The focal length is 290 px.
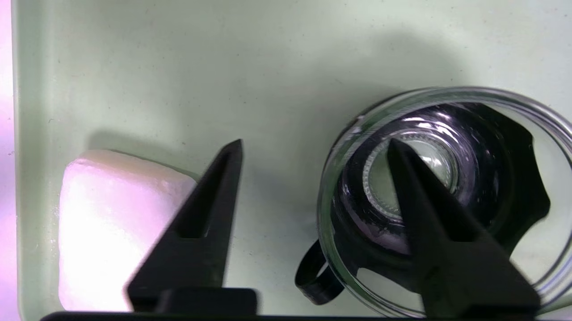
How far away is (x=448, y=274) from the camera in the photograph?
0.072m

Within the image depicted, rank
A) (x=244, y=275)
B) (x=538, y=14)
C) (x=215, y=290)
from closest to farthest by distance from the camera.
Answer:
(x=215, y=290), (x=538, y=14), (x=244, y=275)

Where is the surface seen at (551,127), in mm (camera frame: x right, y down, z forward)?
(107, -14, 117)

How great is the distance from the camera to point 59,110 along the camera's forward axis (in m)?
0.152

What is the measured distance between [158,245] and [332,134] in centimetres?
8.8

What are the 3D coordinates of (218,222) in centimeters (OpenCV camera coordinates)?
(-2.1, 1.8, 8.6)

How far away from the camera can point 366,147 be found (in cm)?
12.4

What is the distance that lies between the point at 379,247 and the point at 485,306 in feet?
0.210

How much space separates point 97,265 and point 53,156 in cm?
6.9

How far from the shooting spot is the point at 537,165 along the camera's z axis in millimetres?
115

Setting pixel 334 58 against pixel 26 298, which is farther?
pixel 26 298

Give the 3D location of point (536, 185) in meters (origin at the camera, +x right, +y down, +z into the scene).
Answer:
(0.100, 0.009, 0.116)

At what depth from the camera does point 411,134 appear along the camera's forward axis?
0.400ft

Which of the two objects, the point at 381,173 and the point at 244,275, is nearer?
the point at 381,173

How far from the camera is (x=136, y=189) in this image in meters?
0.125

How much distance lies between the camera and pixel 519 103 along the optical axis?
0.357 ft

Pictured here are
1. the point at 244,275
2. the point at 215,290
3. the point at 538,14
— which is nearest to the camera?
the point at 215,290

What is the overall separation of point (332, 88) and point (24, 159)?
0.560 feet

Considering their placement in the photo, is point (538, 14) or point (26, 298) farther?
point (26, 298)

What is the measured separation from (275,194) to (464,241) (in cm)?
8.5

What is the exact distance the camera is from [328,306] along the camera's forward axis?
0.154 meters

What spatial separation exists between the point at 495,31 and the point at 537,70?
0.077 ft

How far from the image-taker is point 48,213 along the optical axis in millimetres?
167
